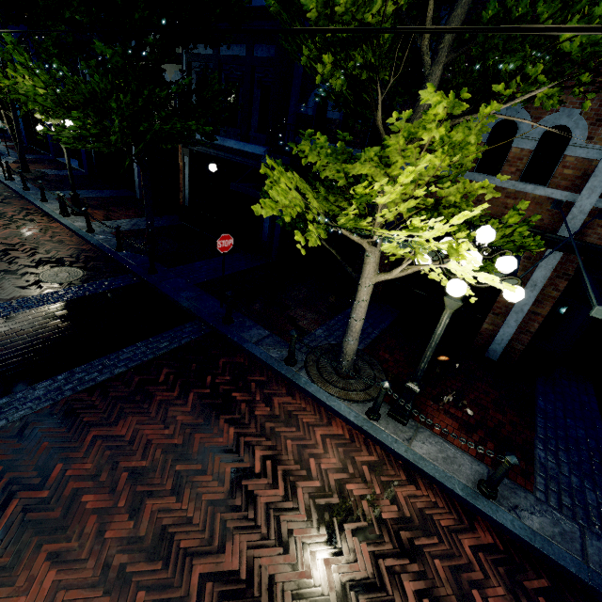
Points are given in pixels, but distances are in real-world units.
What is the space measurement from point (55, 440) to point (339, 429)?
441 centimetres

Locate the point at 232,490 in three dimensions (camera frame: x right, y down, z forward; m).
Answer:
(-0.96, 2.67, 4.23)

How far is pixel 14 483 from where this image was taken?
152 inches

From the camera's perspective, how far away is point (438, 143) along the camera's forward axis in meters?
3.46

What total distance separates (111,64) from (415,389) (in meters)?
8.76

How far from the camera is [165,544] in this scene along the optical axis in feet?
11.8

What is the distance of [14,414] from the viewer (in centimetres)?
464

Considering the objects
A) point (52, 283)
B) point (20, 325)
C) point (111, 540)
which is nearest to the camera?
point (111, 540)

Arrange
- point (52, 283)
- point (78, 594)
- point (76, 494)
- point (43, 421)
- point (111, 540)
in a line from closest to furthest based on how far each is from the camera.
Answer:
point (78, 594), point (111, 540), point (76, 494), point (43, 421), point (52, 283)

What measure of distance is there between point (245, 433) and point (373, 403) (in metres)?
2.34

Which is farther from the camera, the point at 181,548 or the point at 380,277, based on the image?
the point at 380,277

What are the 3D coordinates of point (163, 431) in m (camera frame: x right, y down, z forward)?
(-2.21, 2.09, 4.82)

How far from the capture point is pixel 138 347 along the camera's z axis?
6363 millimetres

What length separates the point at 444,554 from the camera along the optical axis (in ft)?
13.1

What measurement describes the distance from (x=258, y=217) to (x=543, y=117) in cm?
863

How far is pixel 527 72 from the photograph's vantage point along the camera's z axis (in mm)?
3111

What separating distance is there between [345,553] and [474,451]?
303 cm

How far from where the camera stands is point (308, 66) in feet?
14.7

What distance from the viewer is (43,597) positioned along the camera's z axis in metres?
3.04

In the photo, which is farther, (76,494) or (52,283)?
(52,283)

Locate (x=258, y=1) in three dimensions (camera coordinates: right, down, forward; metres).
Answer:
(-1.22, -8.52, 8.56)

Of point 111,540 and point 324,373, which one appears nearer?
point 111,540

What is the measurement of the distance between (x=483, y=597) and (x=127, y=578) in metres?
4.18
